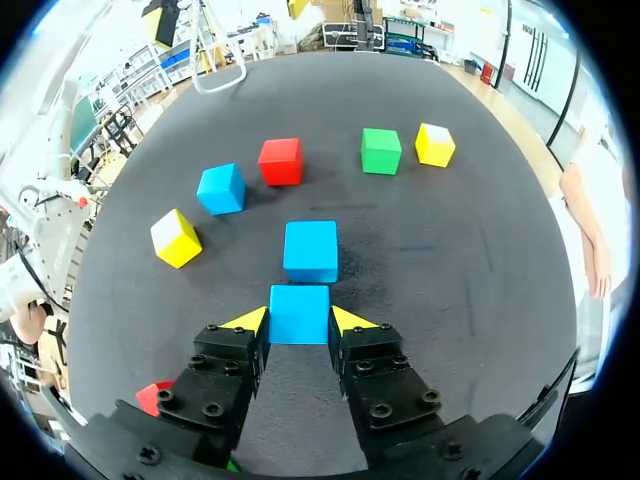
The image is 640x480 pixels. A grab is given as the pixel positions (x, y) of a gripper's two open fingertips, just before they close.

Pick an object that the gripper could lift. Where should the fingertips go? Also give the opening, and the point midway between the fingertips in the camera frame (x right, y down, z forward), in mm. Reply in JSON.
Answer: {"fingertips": [[256, 171], [314, 166]], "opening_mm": 53, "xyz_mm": [-19, -56, 180]}

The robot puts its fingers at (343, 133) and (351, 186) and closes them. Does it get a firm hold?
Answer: No

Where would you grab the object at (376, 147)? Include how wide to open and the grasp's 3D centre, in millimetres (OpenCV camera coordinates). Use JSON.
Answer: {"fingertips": [[350, 155], [406, 160]], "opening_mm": 52, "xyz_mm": [66, -67, 174]}

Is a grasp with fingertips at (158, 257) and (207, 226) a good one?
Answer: Yes

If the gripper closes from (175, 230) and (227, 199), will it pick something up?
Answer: No

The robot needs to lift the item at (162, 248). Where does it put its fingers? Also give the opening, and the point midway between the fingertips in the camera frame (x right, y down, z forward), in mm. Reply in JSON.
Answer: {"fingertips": [[161, 259], [205, 226]], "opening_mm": 52, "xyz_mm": [-105, 9, 156]}

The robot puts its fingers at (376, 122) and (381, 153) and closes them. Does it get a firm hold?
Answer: No

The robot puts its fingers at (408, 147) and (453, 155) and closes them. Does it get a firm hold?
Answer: Yes

